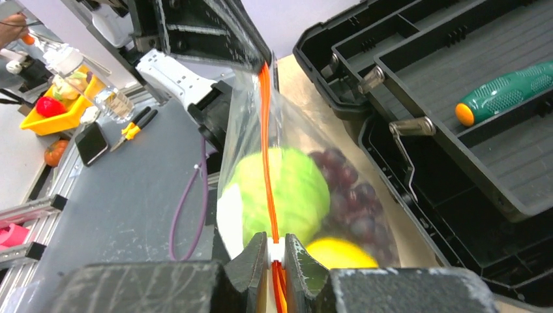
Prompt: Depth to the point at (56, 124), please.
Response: approx. 35.8 inches

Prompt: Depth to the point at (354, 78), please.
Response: approx. 12.4 inches

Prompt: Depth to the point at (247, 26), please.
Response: approx. 7.9 inches

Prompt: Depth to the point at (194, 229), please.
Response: approx. 17.9 inches

